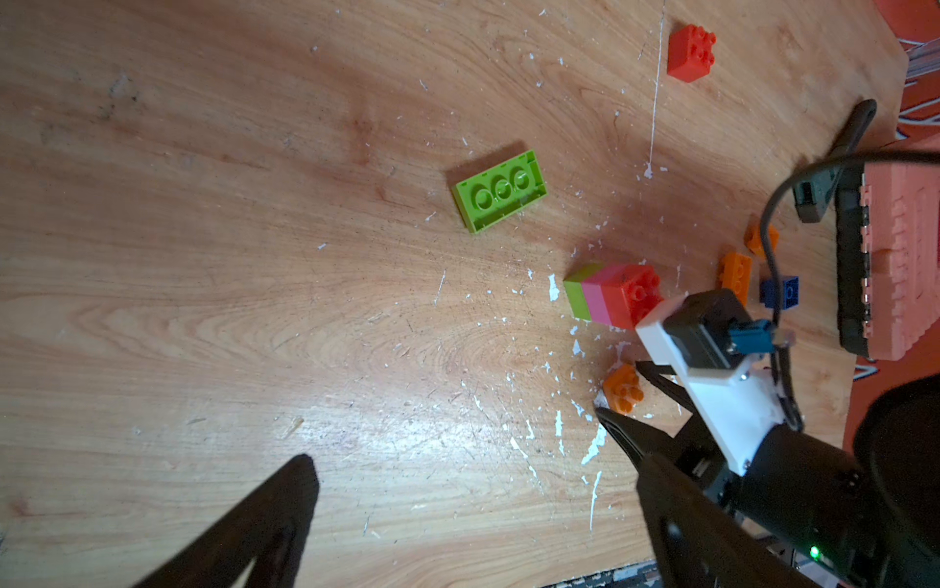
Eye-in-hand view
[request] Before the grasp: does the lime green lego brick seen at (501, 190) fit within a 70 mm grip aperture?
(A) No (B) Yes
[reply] B
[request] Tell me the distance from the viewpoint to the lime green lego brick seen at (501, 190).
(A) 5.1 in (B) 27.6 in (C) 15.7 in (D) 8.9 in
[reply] D
